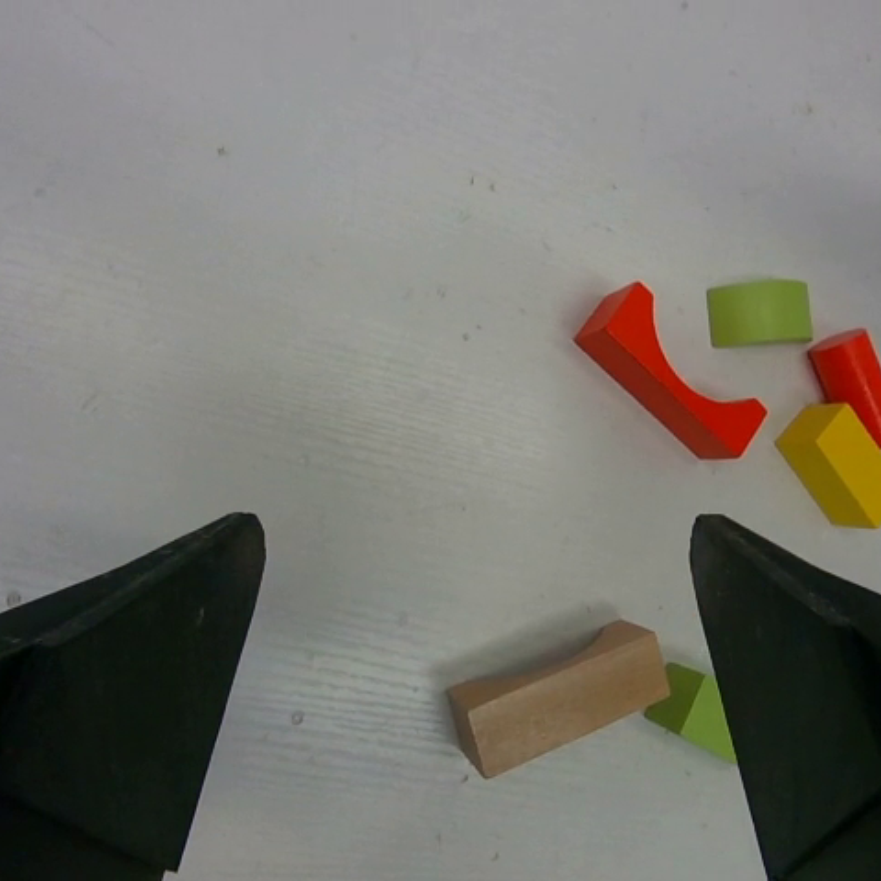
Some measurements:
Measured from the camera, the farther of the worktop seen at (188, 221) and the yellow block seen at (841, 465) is the yellow block.
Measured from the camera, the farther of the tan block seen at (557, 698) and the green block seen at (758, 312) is the green block.
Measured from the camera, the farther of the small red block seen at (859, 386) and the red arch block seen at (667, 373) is the small red block.
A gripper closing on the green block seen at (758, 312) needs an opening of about 3 centimeters.
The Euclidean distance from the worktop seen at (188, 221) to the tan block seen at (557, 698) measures 20 centimeters.
